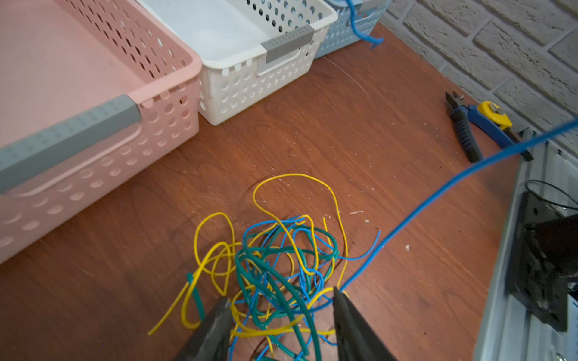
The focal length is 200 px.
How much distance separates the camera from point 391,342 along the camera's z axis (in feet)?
0.624

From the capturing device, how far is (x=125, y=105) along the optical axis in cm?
12.7

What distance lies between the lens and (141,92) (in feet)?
0.440

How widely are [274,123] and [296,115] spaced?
0.123 ft

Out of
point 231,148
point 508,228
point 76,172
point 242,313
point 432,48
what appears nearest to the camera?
point 76,172

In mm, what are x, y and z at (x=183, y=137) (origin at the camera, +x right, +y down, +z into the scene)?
(-104, -46, 208)

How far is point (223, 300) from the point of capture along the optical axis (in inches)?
3.43

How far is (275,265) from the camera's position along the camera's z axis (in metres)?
0.192

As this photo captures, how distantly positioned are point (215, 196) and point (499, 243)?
0.379 meters

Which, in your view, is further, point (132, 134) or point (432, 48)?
point (432, 48)

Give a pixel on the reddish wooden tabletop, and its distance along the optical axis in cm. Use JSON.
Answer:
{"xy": [391, 140], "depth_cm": 31.1}

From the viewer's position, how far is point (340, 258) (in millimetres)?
212

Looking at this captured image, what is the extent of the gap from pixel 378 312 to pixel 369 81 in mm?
339

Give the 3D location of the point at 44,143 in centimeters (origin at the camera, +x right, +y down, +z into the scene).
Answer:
(-12.6, -2.1, 10.6)

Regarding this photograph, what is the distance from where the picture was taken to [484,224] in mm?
287

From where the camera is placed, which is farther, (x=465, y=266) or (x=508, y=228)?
(x=508, y=228)

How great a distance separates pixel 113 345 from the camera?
5.61 inches

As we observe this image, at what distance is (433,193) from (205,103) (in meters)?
0.315
